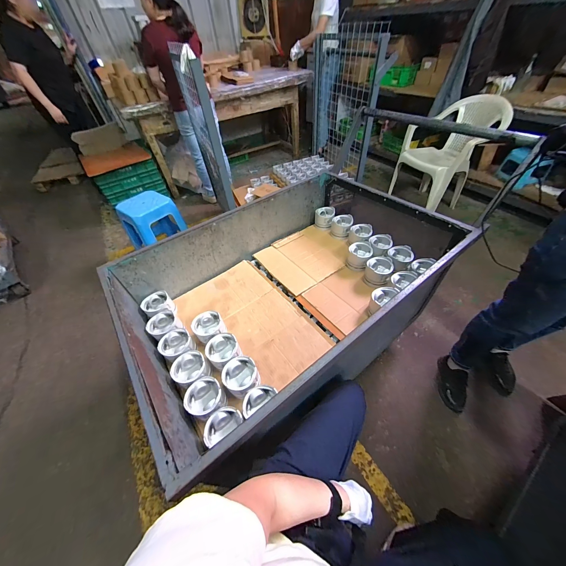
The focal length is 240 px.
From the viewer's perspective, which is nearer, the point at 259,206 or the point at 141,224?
the point at 259,206

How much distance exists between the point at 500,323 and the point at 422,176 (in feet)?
6.04

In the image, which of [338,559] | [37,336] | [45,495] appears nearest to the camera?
[338,559]

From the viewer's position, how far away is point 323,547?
1.330ft

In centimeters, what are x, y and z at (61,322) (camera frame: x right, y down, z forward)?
(-140.8, 25.1, 151.2)

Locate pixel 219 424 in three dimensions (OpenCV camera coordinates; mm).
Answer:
(-174, 388, 651)

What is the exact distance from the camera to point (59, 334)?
1.45 m

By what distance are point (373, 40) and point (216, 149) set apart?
41.98 inches

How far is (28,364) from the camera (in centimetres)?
131.9

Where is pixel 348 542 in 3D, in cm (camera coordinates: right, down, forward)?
(12.3, 48.4, 44.3)

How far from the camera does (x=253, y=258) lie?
1.21 meters

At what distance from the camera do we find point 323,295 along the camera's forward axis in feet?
3.26

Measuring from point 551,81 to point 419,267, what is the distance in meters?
2.06

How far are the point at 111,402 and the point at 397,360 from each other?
1417 millimetres

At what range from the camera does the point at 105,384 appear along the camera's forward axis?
1188 mm

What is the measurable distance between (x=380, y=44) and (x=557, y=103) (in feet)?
4.11

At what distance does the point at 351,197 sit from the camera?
1.85m

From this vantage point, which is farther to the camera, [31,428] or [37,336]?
[37,336]

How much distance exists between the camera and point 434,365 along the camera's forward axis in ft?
3.83

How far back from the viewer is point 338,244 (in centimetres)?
120.6

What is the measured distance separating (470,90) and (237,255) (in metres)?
2.16

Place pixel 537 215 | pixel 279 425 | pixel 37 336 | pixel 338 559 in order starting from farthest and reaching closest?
1. pixel 537 215
2. pixel 37 336
3. pixel 279 425
4. pixel 338 559
